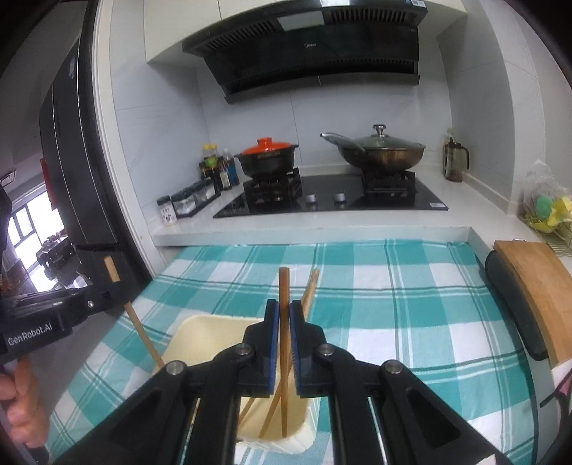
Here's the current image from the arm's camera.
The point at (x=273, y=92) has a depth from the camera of 33.7 inches.
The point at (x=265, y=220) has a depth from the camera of 24.9 inches.
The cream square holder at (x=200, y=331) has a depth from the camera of 9.5 inches.
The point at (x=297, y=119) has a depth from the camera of 35.7 inches.
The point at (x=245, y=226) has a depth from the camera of 24.3 inches.
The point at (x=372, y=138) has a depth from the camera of 24.3 inches.
